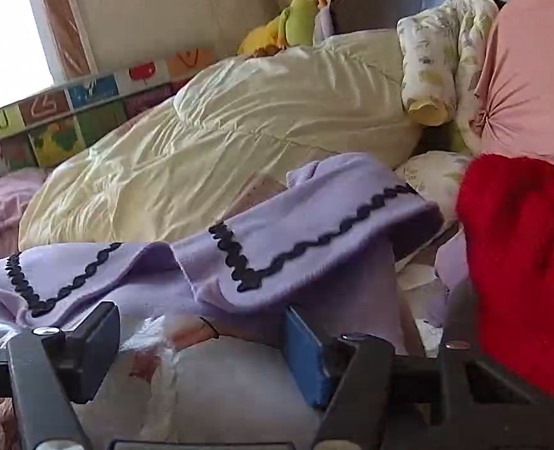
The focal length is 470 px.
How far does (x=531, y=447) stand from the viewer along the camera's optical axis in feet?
0.187

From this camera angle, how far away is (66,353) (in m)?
0.091

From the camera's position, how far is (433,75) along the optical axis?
23.88 inches

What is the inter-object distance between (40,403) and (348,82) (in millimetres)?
639

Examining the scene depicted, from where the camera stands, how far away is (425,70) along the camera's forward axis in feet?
2.014

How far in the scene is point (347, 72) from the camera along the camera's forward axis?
0.659 metres

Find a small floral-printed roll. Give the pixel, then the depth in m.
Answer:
(440, 61), 0.611 m

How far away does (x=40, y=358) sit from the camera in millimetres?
80

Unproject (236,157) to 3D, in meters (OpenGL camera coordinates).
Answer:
(-0.049, 0.081, -0.569)

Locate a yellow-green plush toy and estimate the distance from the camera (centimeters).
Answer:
(288, 23), 116.4 centimeters

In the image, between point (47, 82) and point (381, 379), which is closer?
point (381, 379)

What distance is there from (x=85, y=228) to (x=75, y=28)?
1.005 meters

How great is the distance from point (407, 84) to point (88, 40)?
1.128 meters

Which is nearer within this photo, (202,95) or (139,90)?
(202,95)

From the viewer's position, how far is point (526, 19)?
515 millimetres

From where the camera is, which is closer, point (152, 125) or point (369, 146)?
point (369, 146)

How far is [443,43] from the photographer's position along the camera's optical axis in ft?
2.038

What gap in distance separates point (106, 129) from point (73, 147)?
0.400 feet

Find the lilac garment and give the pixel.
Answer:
(269, 232)

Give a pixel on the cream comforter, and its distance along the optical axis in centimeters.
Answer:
(237, 137), 59.0 centimeters

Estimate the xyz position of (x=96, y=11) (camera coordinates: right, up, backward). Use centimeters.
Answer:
(-56.3, 69.1, -133.4)
